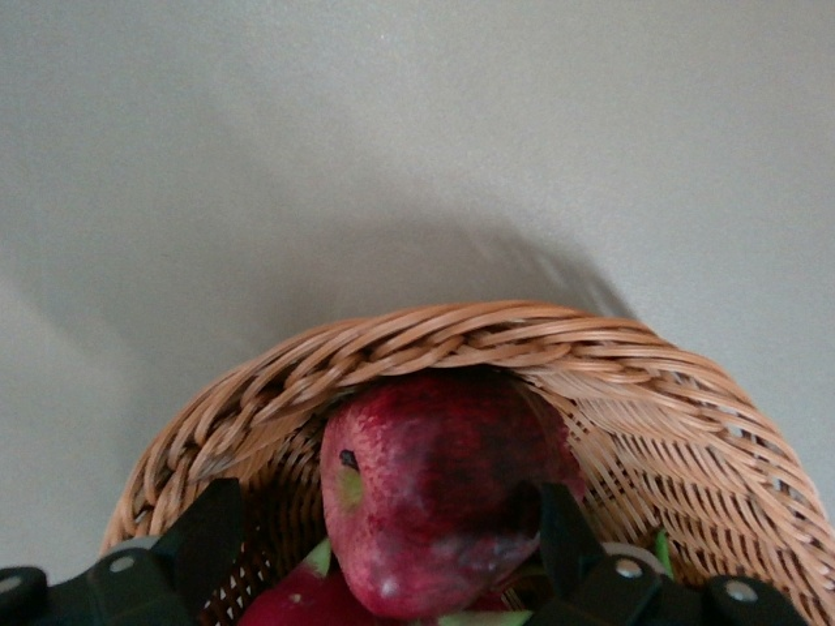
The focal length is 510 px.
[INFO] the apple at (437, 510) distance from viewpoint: 13.5 centimeters.
